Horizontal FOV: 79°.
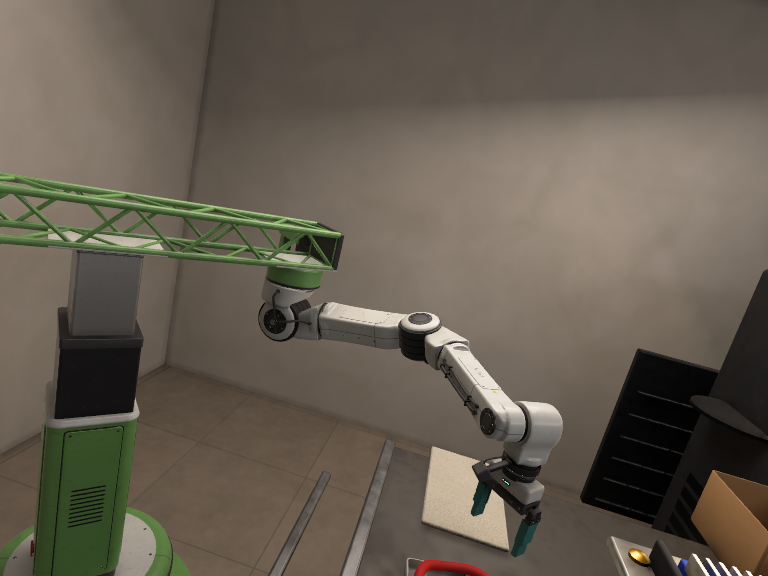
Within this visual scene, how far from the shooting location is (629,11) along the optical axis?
2.313 meters

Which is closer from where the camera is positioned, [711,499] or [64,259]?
[711,499]

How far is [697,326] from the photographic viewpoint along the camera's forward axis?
253.4 cm

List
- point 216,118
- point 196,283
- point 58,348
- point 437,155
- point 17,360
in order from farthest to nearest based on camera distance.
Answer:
point 196,283
point 216,118
point 437,155
point 17,360
point 58,348

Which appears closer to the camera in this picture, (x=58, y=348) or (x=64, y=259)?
(x=58, y=348)

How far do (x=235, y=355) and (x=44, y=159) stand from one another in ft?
5.136

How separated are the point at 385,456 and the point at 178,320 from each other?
2.197 m

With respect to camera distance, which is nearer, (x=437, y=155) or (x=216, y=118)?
(x=437, y=155)

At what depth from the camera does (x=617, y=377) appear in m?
2.658

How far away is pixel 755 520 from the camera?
1211mm

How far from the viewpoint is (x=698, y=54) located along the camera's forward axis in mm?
2297

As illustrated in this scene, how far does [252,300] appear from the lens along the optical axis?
2.959 metres

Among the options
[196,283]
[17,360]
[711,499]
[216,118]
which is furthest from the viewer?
[196,283]

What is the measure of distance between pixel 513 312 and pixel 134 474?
2.079 meters

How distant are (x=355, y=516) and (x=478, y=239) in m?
1.567

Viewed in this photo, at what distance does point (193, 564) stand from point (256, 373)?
1.386 metres

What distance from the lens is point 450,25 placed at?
2464 millimetres

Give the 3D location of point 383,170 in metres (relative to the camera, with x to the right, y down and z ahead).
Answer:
(-0.003, -0.668, 2.665)

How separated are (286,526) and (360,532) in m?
1.159

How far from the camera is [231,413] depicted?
2.780 m

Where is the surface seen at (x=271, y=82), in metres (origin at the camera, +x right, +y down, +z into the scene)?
(-0.643, -1.174, 2.681)

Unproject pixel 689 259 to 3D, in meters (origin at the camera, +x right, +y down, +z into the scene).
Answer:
(1.614, -0.151, 2.478)

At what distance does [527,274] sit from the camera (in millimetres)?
2637
